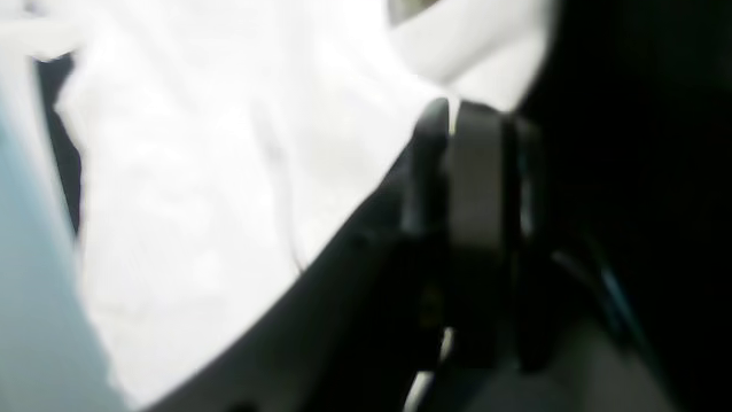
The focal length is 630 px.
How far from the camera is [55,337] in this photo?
890 millimetres

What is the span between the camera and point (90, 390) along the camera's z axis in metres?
0.86

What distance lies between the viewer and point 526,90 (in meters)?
0.11

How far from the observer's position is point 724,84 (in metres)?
0.09

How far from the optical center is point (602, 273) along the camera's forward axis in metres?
0.07

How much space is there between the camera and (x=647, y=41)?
10.1 cm

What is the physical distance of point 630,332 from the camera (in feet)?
0.21

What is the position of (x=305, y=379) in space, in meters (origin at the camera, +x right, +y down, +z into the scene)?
(-0.006, 0.017, 0.065)

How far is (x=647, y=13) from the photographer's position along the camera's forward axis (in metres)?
0.10

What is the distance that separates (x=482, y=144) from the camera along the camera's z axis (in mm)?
94

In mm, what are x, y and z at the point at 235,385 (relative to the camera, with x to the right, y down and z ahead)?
(-12, 18, 66)

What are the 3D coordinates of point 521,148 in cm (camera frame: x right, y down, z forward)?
(2.4, -0.9, 9.6)
